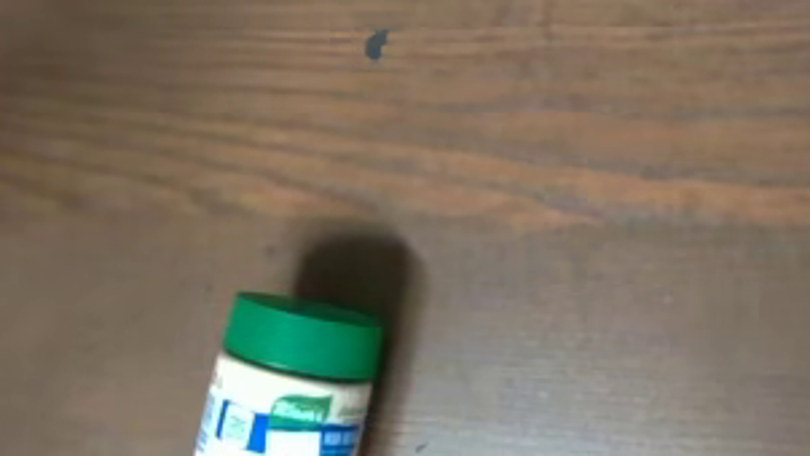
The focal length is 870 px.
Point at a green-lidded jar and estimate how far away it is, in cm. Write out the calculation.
Location: (301, 347)
Endpoints: (209, 389), (360, 426)
Span in the image = √((360 - 209)² + (426 - 389)²) = 155 px
Physical span ≈ 6.3 cm
Depth = focal length × physical span / span in the image = 870 × 6.3 / 155 = 35.4 cm
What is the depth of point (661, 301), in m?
0.37
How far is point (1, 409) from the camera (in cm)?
46.4
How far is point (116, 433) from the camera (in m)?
0.44
